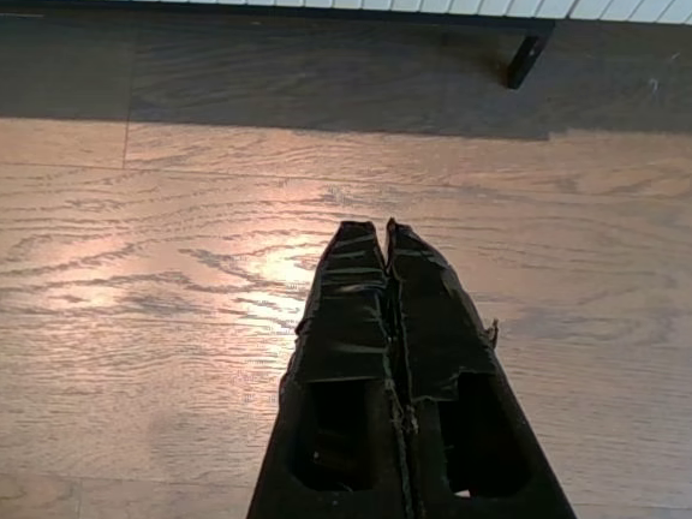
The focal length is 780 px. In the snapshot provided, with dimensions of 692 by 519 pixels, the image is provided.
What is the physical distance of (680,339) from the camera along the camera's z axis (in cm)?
65.0

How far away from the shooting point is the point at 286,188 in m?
0.662

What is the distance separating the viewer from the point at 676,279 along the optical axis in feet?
2.173

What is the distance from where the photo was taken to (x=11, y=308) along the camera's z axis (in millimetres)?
623

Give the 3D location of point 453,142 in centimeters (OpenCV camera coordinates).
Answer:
(9.2, -10.1, 68.0)

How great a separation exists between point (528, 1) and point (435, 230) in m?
0.194

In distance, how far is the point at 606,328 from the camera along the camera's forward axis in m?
0.648

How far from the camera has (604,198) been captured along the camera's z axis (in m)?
0.675

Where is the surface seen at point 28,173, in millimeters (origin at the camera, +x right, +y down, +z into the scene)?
(-273, -73, 652)

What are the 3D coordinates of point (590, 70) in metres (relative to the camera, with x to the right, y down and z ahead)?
(0.216, -0.167, 0.703)

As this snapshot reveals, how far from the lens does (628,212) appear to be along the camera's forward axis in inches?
26.53

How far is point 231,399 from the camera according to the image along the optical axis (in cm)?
61.6

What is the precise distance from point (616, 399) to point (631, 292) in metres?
0.091

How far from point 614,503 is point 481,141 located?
319 mm

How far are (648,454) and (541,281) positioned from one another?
0.532 ft

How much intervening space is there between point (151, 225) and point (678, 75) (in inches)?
18.97

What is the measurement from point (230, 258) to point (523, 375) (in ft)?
0.853

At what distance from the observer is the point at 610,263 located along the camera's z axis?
0.662 m
